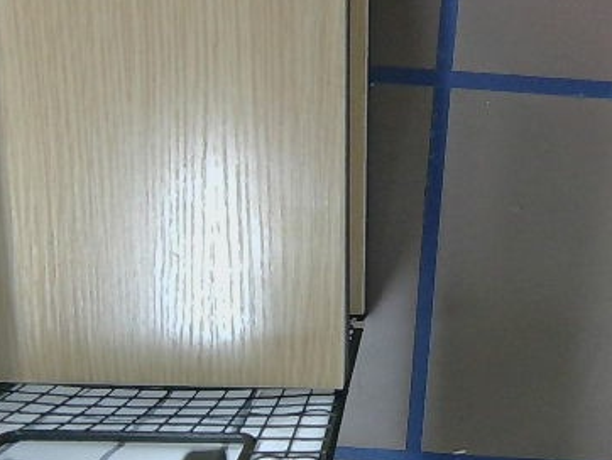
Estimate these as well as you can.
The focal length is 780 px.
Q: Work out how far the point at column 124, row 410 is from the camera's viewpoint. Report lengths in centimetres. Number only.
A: 40.0
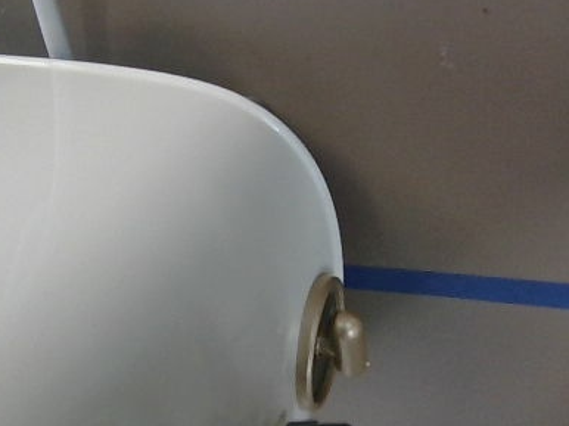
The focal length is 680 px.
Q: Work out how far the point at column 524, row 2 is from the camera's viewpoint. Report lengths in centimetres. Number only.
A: 17.2
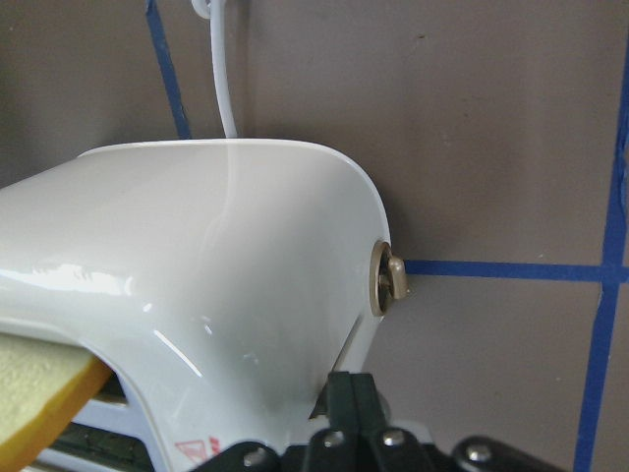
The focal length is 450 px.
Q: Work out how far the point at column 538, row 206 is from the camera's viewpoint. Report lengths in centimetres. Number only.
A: 23.6
